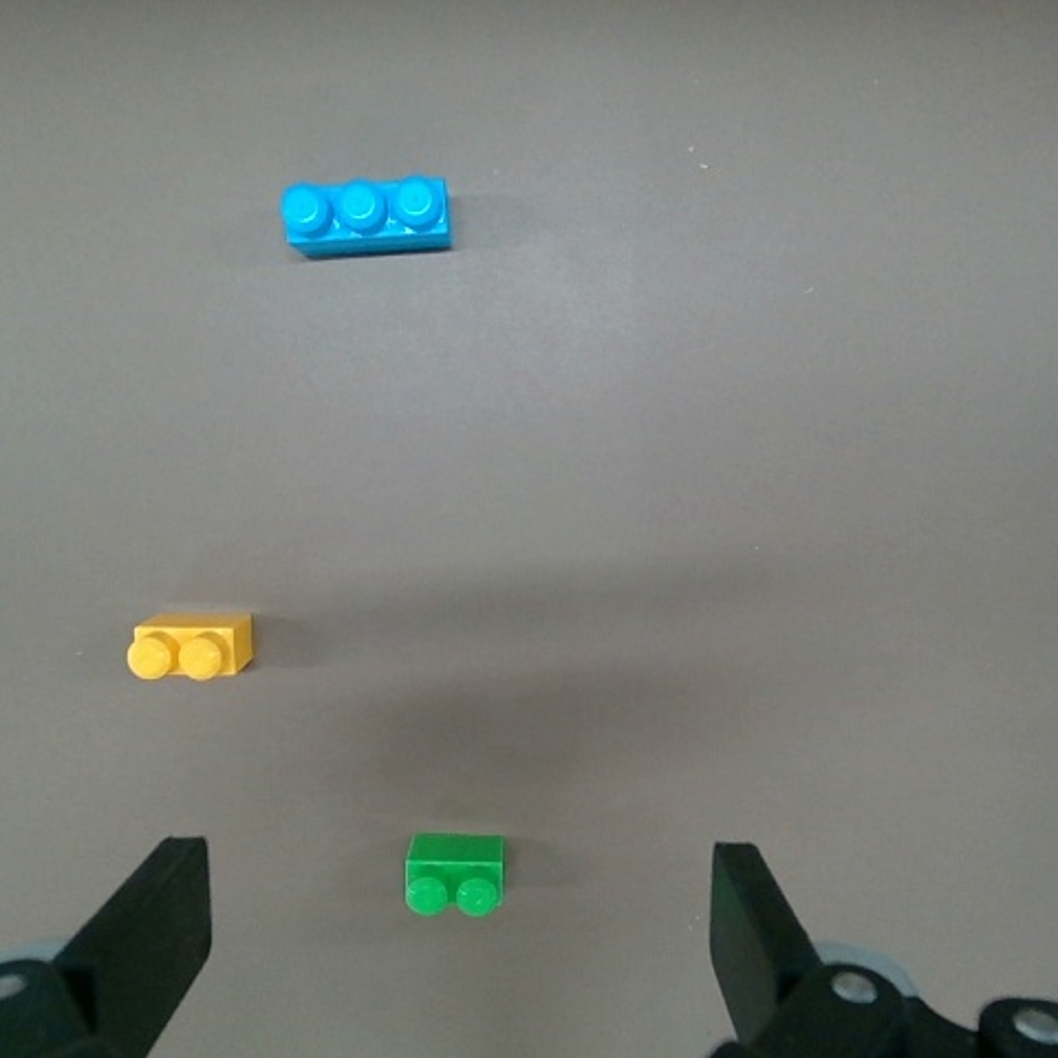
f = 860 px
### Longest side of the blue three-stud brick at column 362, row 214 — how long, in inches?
3.7 inches or so.

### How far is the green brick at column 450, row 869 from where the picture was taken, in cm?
Roughly 55.4 centimeters from the viewpoint.

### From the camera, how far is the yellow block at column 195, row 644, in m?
0.520 meters.

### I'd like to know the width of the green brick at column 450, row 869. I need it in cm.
roughly 6.3 centimeters

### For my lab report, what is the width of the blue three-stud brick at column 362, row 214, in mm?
About 42 millimeters, judging by the image.

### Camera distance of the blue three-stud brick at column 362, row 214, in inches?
Maybe 19.1 inches.

